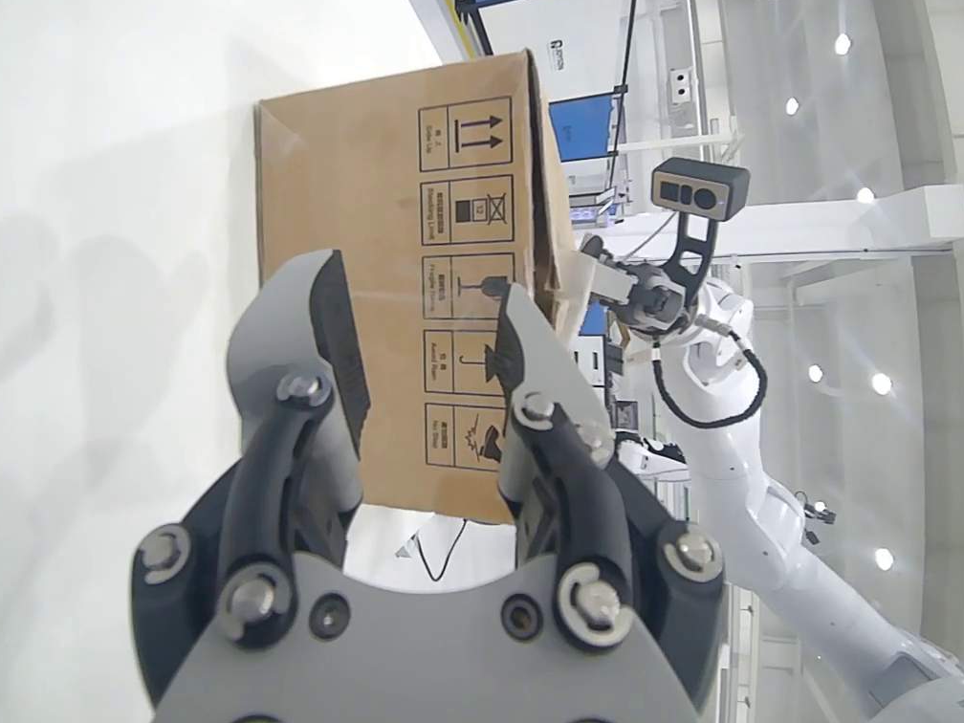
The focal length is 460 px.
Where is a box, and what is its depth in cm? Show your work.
Location: (398, 252)
Edges: (384, 77), (468, 518)
Size in pixels = sqrt((468 - 384)^2 + (518 - 77)^2) = 449 px
Real size ≈ 23.2 cm
Distance = focal length * real size / size in pixels = 460 * 23.2 / 449 = 23.8 cm
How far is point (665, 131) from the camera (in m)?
6.561
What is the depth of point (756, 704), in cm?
545.4
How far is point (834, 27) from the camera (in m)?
5.164
